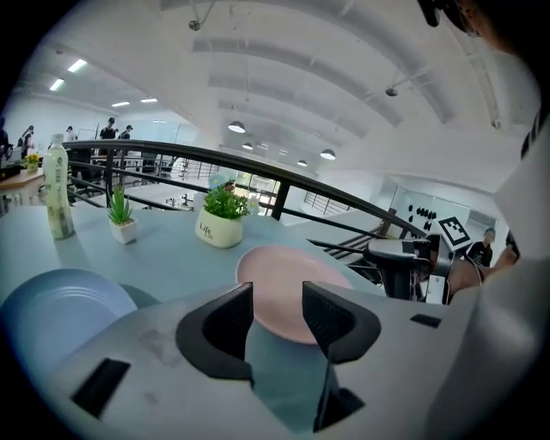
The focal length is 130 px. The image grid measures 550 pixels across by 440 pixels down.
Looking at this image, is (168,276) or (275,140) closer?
(168,276)

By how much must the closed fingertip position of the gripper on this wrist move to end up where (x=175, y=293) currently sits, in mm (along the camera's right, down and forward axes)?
(-165, 61, 45)

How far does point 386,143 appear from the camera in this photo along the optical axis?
285.7cm

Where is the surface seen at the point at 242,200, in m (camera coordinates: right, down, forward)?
(-0.080, -0.044, 0.291)

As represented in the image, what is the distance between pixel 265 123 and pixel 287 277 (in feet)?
19.57

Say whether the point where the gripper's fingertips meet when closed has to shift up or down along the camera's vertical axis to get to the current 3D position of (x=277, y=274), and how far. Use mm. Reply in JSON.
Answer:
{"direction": "down", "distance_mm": 68}

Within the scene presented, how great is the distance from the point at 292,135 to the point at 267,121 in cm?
119.9

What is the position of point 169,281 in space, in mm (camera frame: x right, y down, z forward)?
(-179, 103, 168)

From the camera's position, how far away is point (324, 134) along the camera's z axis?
4.36m

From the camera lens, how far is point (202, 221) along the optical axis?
29.8cm

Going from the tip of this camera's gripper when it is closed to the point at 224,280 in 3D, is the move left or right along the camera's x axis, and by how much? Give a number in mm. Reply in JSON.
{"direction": "left", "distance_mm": 106}

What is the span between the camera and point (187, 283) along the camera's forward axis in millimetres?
182

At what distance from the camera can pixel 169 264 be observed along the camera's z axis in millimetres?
200

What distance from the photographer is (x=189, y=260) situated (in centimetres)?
23.0

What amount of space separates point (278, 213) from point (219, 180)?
1.855 ft

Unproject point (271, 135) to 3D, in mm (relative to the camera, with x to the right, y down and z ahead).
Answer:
(-290, -3793, 5247)

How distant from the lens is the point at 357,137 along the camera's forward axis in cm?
378.5

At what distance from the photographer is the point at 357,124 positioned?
3204 mm

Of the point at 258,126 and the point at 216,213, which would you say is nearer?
the point at 216,213

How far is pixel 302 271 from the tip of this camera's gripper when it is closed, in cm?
22.1

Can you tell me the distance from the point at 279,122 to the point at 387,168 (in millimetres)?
4106

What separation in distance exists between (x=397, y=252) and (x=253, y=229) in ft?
1.38

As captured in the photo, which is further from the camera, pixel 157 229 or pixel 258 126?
pixel 258 126

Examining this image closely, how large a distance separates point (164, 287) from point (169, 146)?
2.662ft

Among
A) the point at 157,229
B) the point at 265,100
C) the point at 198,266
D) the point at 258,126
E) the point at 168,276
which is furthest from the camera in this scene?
the point at 258,126

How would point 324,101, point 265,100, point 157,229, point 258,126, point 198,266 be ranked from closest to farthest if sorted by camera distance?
point 198,266
point 157,229
point 324,101
point 265,100
point 258,126

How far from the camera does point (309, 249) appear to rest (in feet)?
1.52
